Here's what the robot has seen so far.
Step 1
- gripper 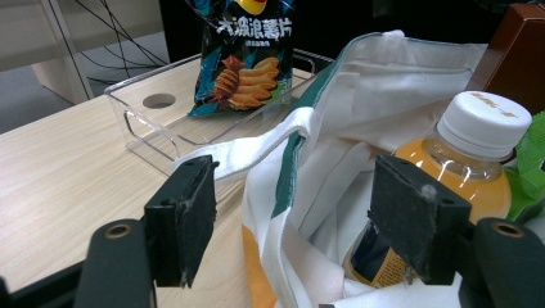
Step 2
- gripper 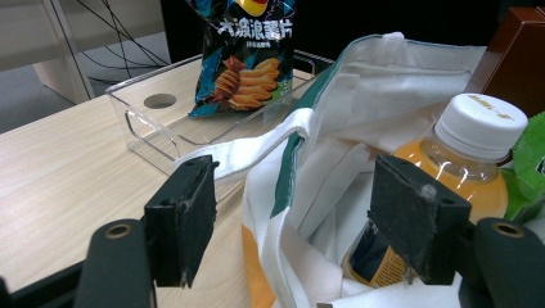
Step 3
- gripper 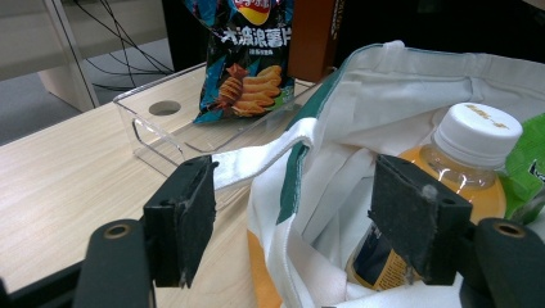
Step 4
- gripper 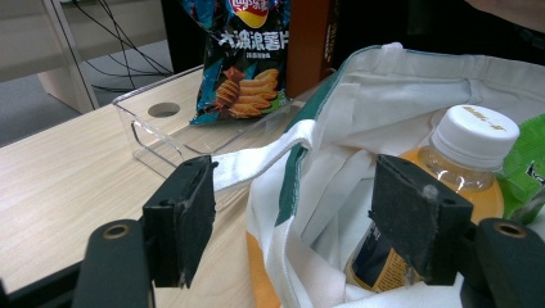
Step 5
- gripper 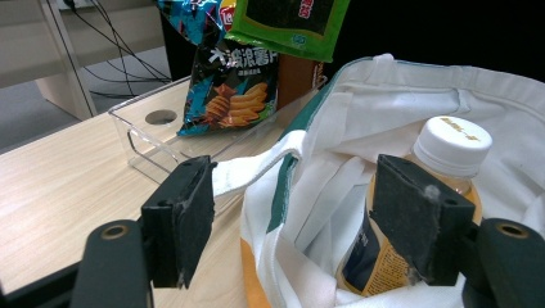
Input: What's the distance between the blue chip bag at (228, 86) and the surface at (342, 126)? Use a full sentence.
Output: The segment joining the blue chip bag at (228, 86) and the surface at (342, 126) has a length of 15.0cm.
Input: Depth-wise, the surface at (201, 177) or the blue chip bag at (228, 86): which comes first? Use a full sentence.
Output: Between the blue chip bag at (228, 86) and the surface at (201, 177), the nearer to the camera turns out to be the surface at (201, 177).
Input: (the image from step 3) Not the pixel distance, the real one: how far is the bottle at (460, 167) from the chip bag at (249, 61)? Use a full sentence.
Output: The distance from the bottle at (460, 167) to the chip bag at (249, 61) is 27.4cm.
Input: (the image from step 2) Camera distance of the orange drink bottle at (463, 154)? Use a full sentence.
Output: The distance from the camera to the orange drink bottle at (463, 154) is 12.2cm.
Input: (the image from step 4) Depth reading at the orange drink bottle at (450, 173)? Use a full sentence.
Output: The orange drink bottle at (450, 173) sits 13.3cm from the camera.
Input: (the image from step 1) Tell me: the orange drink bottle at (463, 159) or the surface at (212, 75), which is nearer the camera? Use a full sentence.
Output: Looking at the orange drink bottle at (463, 159) and the surface at (212, 75), what sits nearer the lens is the orange drink bottle at (463, 159).
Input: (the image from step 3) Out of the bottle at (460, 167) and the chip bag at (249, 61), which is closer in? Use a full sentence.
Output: Of the bottle at (460, 167) and the chip bag at (249, 61), nearest the camera position is the bottle.
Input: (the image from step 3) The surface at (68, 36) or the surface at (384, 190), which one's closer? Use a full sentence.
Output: Between the surface at (68, 36) and the surface at (384, 190), the nearer to the camera turns out to be the surface at (384, 190).
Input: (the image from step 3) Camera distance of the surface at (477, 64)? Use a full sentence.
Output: The distance between the lens and the surface at (477, 64) is 28.8cm.
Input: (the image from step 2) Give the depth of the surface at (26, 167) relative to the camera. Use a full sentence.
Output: The surface at (26, 167) appears at a camera distance of 31.0cm.
